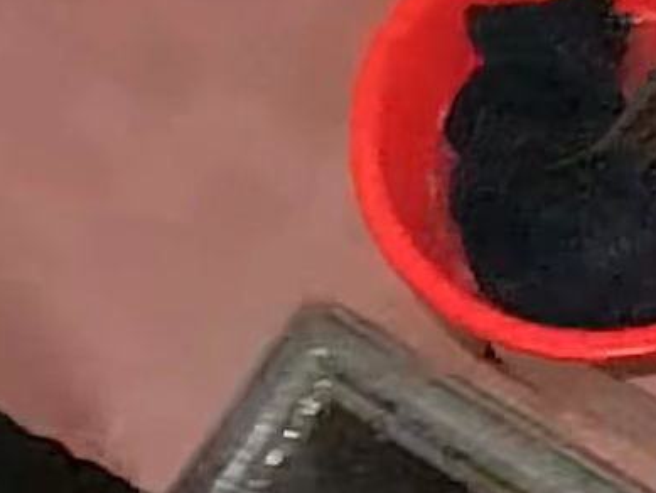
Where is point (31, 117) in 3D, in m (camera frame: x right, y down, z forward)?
(-0.336, -0.153, 1.619)

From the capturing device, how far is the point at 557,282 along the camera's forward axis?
0.990 metres

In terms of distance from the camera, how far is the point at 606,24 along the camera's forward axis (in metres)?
1.033

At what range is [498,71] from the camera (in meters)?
1.051

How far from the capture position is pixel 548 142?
1.033 metres

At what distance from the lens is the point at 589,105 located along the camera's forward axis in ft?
3.370

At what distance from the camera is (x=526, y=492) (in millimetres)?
404

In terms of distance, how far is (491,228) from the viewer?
3.369ft

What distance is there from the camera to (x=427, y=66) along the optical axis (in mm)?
1036

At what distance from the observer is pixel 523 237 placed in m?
1.018
